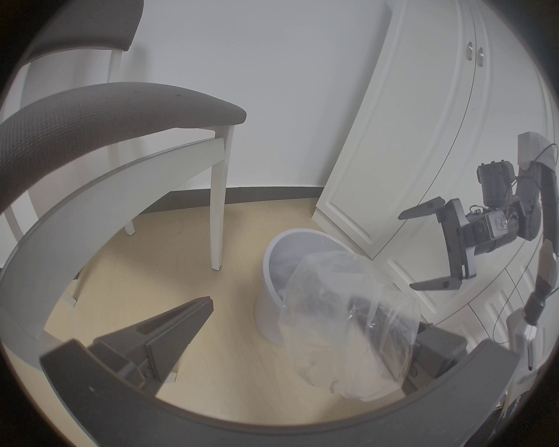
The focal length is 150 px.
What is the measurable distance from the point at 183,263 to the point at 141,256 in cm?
15.3

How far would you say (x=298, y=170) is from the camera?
853mm

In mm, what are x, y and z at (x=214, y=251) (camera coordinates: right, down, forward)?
(-182, 76, 398)

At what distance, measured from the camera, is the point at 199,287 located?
1.276ft

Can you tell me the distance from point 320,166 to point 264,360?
0.997 metres

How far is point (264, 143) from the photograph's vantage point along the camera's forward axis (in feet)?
2.094

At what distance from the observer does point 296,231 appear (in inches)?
12.97

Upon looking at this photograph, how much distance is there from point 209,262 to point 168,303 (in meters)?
0.182

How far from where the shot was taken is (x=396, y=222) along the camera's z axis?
1.561ft

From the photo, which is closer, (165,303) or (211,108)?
(211,108)

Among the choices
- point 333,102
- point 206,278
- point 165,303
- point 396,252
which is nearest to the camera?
point 165,303

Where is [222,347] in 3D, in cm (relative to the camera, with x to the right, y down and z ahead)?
(-13.7, 30.0, 29.0)

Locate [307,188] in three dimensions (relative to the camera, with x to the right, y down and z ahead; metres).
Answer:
(0.188, -0.241, 0.988)

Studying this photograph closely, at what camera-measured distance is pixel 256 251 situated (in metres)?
0.566

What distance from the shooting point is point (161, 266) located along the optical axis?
1.284 feet

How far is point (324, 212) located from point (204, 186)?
594mm

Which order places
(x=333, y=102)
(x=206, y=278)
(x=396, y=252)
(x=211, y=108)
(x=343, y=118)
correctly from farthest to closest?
(x=343, y=118), (x=333, y=102), (x=396, y=252), (x=206, y=278), (x=211, y=108)

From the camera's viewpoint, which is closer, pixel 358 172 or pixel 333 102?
pixel 358 172

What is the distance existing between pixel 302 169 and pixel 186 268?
77.2 cm

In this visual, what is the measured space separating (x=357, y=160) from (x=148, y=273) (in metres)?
0.866

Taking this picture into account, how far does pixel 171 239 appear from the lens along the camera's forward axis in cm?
47.8

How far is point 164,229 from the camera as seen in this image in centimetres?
50.0

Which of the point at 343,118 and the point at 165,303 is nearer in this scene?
the point at 165,303
